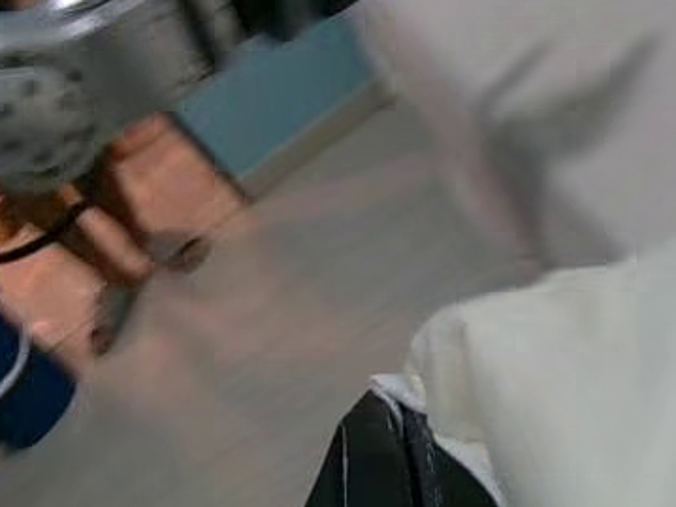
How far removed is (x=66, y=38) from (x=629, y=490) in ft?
0.805

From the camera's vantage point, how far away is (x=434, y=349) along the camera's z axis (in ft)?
0.312

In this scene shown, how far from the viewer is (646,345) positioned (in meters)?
0.077

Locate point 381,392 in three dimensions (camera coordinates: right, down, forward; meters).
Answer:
(0.006, 0.018, 0.097)

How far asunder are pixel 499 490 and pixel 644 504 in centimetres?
1.5

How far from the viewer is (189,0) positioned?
10.76 inches

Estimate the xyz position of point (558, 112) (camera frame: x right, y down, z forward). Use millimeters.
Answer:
(127, -81, 446)

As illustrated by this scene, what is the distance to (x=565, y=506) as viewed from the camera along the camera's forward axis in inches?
2.69

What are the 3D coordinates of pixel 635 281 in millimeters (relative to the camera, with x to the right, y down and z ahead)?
(34, 3, 86)

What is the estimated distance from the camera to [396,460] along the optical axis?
0.077 metres

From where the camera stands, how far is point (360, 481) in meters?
0.075

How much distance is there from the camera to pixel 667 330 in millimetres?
77

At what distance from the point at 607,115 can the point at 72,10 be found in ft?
0.896

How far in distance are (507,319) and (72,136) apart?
0.708 feet

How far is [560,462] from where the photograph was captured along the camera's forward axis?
0.232 feet

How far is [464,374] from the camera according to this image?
0.091m

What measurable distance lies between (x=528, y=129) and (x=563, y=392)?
40.2 centimetres

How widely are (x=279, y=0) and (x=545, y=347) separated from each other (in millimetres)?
230
